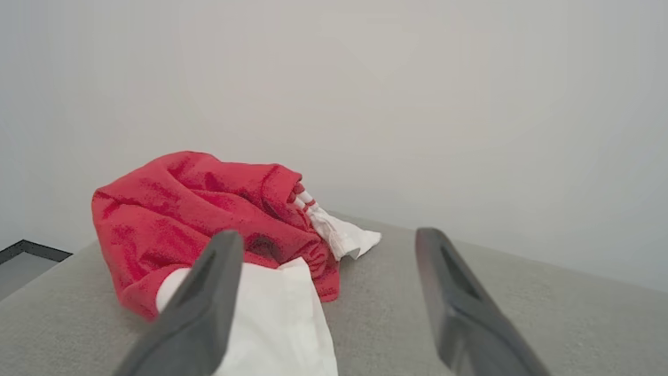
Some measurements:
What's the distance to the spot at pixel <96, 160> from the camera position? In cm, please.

77 centimetres.

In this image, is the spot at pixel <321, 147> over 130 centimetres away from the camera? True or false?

False.

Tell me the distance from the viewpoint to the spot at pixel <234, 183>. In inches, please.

11 inches.

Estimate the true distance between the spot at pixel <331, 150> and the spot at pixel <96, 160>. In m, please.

0.43 metres.

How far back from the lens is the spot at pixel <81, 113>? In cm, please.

73 centimetres.

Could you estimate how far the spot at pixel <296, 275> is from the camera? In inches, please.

11 inches.

